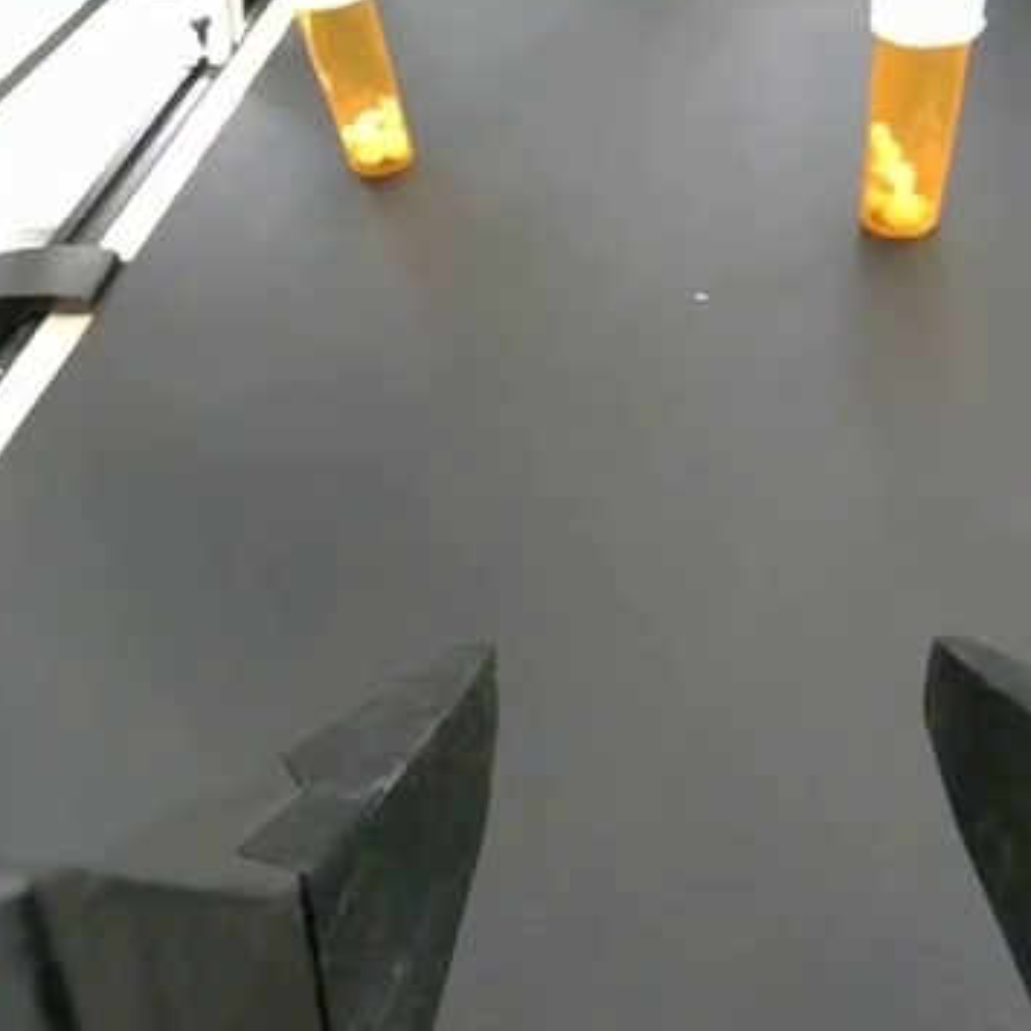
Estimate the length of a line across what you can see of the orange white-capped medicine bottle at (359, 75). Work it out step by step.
True size ≈ 2.3 cm
Opposite edges: (322, 85), (393, 68)
Size in pixels = √((393 − 322)² + (85 − 68)²) = 73 px
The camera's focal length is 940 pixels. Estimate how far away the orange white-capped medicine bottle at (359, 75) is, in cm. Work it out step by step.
Depth = focal length × true size / size in pixels = 940 × 2.3 / 73 = 29.6 cm
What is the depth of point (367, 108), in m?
0.299
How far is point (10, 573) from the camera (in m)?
0.215
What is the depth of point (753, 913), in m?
0.155
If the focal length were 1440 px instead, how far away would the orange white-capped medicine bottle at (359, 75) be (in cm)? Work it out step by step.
Depth = focal length × true size / size in pixels = 1440 × 2.3 / 73 = 45.4 cm
